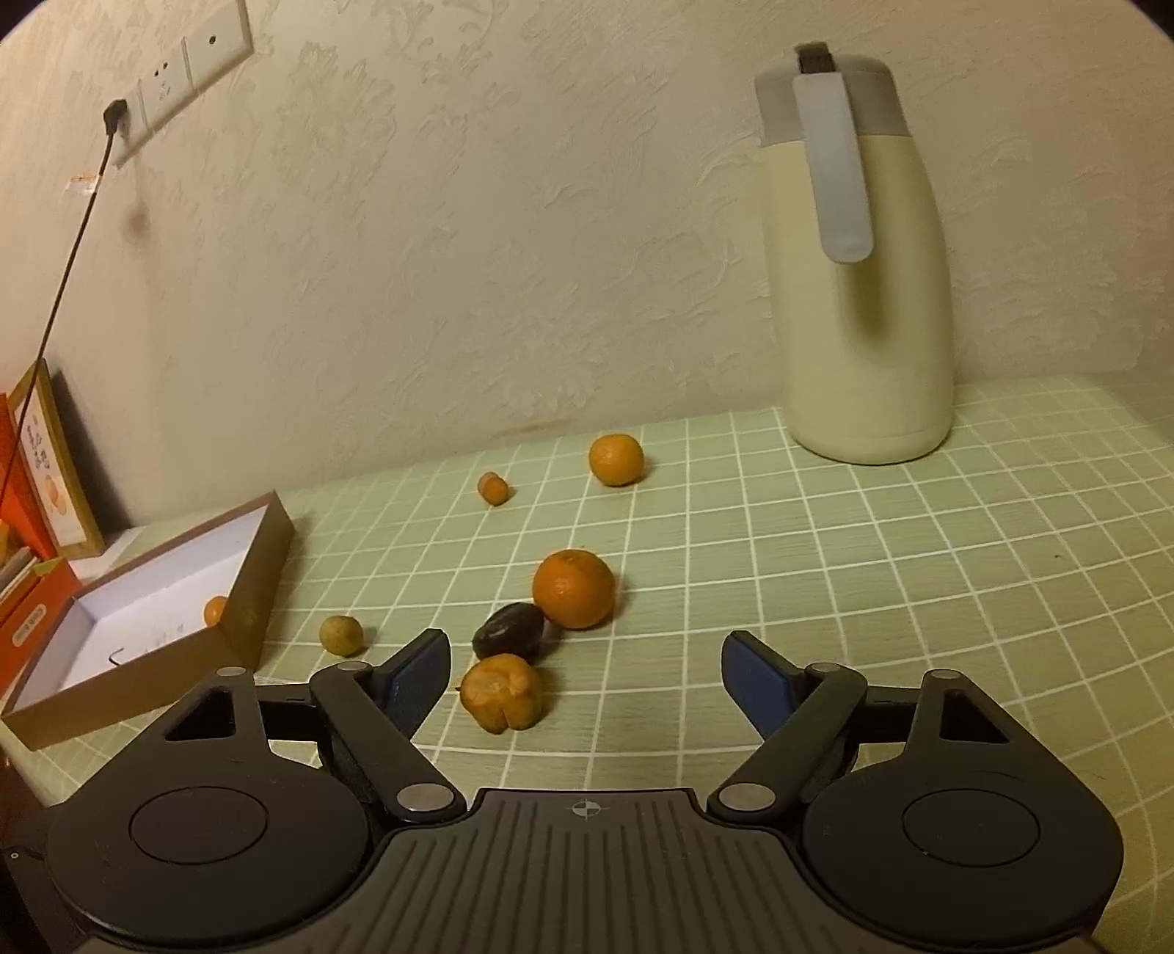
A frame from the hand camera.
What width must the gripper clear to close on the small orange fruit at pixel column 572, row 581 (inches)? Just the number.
1.6
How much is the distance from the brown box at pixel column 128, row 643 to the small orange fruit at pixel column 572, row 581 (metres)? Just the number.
0.454
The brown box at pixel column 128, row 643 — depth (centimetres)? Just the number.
37.5
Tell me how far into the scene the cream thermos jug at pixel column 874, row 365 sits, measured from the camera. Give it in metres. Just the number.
0.294
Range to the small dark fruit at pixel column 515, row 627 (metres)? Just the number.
0.258
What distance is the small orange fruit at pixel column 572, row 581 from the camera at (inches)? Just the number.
10.6
